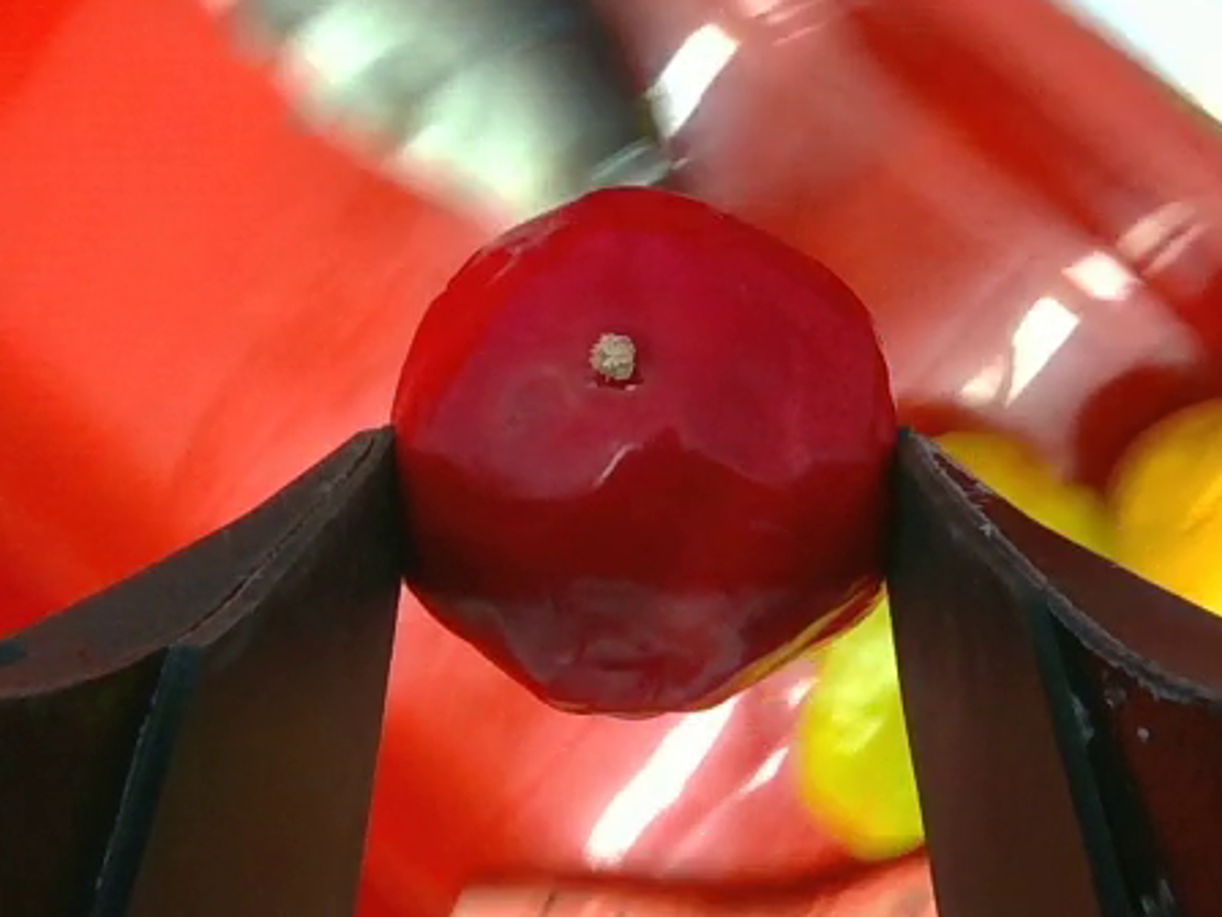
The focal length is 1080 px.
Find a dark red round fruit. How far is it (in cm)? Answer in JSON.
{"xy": [642, 435], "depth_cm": 12.2}
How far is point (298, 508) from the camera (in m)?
0.111
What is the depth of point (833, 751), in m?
0.233
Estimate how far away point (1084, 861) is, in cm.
7.6
